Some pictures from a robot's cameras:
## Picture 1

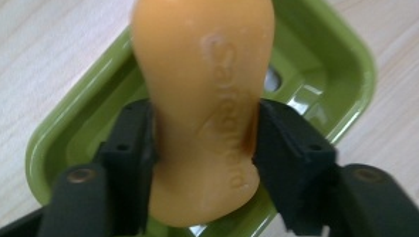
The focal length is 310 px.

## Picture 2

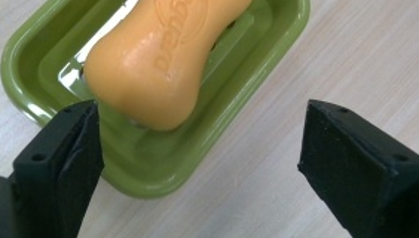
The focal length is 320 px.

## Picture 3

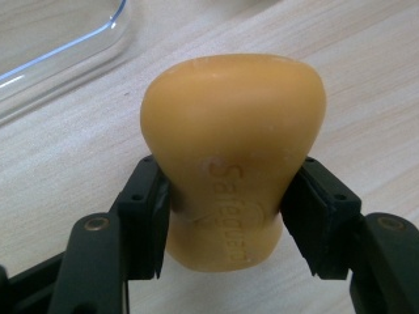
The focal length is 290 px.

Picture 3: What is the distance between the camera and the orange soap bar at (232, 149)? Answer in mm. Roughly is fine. About 73 millimeters from the camera.
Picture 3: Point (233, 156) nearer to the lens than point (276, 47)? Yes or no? Yes.
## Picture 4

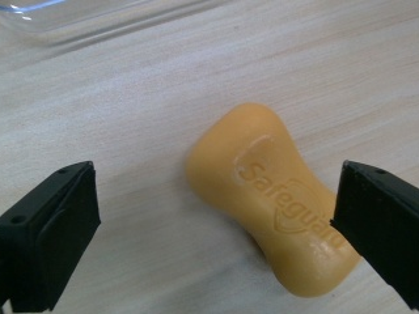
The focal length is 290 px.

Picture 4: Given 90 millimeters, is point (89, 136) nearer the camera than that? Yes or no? No.
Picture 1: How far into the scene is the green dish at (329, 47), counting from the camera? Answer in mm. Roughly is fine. Roughly 135 millimeters.
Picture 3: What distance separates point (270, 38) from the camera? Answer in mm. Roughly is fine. It's 148 millimeters away.
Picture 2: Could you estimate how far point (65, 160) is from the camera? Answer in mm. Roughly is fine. Approximately 72 millimeters.
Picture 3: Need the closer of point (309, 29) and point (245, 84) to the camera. point (245, 84)
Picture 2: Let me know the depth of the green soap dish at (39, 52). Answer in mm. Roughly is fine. Roughly 139 millimeters.
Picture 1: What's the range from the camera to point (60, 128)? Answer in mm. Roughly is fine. Point (60, 128) sits about 117 millimeters away.
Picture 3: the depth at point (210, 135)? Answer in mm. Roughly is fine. Approximately 71 millimeters.
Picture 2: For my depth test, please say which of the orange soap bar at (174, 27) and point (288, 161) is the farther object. Point (288, 161), I'd say.
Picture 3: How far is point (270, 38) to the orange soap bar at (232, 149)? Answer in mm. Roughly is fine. Around 99 millimeters.
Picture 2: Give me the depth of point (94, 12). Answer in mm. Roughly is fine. That's 155 millimeters.
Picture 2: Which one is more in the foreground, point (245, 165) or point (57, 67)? Should be point (57, 67).
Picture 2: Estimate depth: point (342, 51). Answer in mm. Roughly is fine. Approximately 207 millimeters.
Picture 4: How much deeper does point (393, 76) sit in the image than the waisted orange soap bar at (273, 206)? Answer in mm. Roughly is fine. Point (393, 76) is farther by 47 millimeters.
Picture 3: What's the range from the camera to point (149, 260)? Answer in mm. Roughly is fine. Maybe 75 millimeters.
